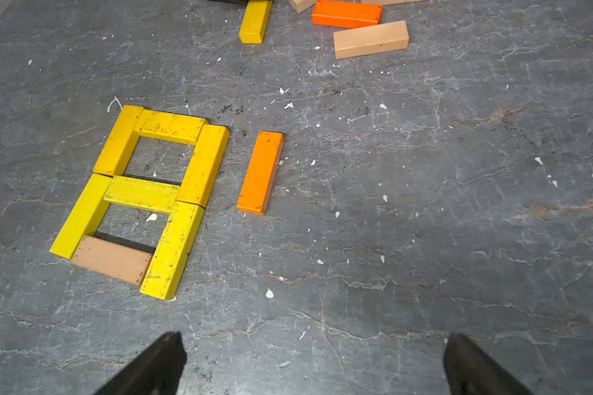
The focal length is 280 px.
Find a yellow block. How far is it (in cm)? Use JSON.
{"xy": [86, 216], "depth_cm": 30.5}
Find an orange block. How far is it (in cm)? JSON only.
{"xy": [259, 180], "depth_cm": 29.2}
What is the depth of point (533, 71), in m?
0.309
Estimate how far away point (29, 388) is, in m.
0.263
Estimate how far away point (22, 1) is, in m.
0.513
